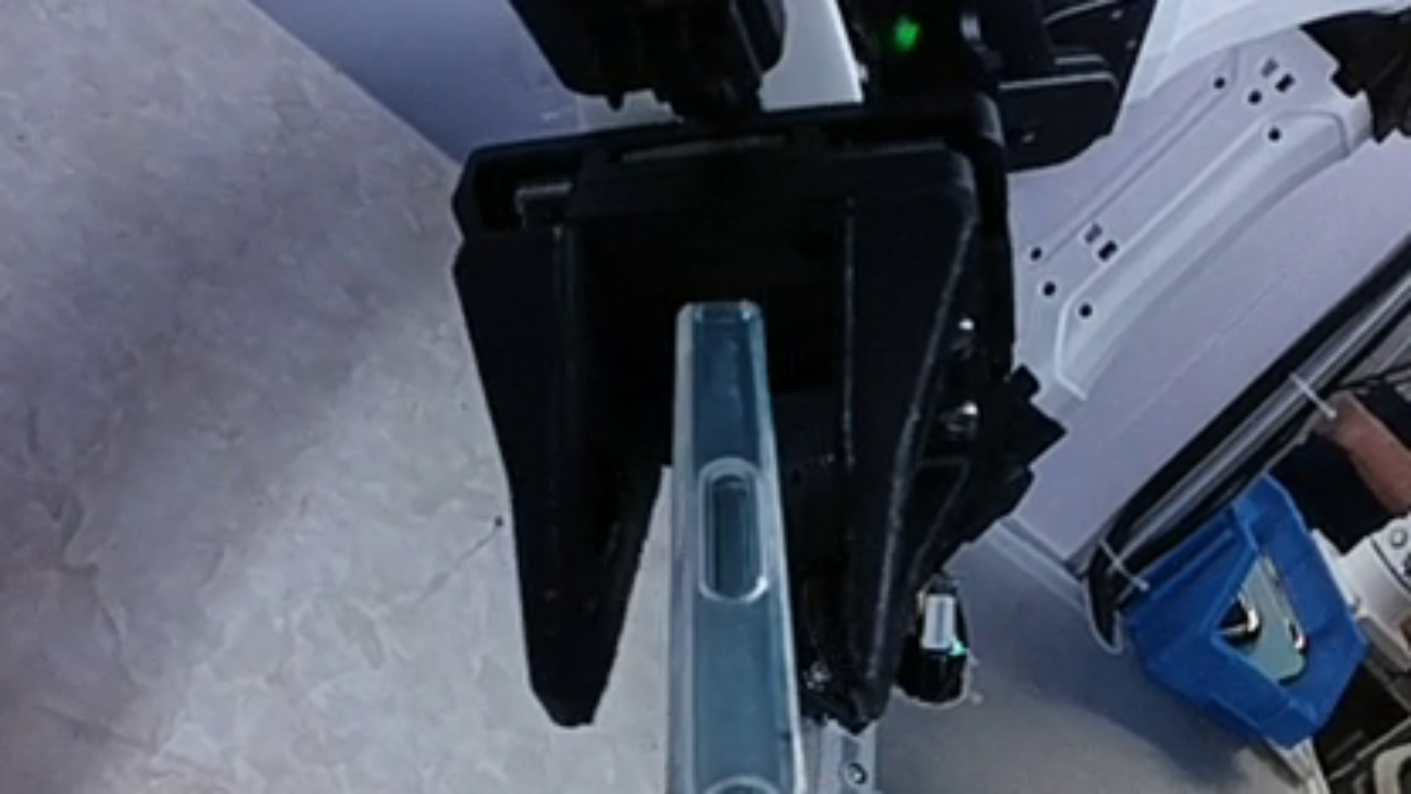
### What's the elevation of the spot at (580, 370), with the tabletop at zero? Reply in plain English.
Its height is 18.9 centimetres.

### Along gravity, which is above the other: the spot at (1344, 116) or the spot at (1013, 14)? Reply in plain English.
The spot at (1344, 116) is higher.

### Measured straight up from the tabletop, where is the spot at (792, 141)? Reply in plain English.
Its height is 23.0 centimetres.

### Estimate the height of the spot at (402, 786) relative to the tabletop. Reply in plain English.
It's 0.0 centimetres up.

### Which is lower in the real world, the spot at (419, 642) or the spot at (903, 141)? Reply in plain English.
The spot at (419, 642) is lower.

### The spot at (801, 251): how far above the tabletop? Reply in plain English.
It's 21.9 centimetres up.

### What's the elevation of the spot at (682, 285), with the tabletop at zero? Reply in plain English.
It's 20.2 centimetres up.

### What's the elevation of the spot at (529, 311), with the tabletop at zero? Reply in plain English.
Its height is 18.9 centimetres.

